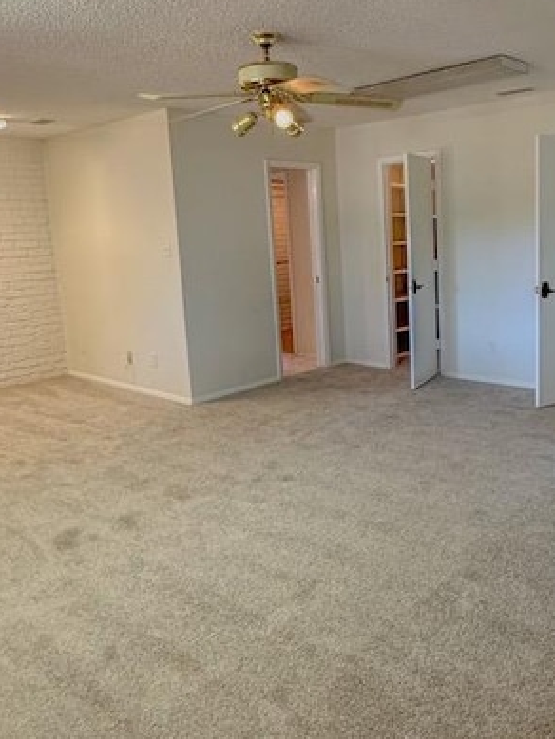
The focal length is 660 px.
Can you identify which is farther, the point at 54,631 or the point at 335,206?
the point at 335,206

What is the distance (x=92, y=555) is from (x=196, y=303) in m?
2.85

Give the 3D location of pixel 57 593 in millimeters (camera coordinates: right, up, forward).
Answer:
(-896, -938, 3055)

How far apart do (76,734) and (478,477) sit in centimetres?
238

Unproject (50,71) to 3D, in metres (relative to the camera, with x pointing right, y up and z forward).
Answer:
(-1.32, 1.81, 4.09)

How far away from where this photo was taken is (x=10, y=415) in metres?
6.08

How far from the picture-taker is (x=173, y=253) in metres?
5.69

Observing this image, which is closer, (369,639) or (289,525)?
(369,639)

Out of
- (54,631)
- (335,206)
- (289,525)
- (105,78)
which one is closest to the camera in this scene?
(54,631)

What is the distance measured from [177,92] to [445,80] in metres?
1.93

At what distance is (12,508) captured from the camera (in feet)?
13.1

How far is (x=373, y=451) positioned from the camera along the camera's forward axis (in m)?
4.32

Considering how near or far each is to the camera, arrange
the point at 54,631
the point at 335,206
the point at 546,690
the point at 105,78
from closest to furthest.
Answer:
the point at 546,690
the point at 54,631
the point at 105,78
the point at 335,206

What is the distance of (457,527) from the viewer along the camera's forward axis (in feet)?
10.5

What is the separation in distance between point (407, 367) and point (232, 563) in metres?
4.02

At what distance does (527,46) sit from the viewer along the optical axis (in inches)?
143

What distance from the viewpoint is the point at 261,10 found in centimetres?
303

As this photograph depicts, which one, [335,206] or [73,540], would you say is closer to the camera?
[73,540]

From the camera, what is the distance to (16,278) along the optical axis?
7.12 metres

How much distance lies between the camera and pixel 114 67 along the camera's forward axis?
4035 millimetres

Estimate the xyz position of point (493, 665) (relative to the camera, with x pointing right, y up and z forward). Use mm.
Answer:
(749, -999, 2231)

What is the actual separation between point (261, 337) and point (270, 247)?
2.78 ft

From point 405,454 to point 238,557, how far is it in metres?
1.48
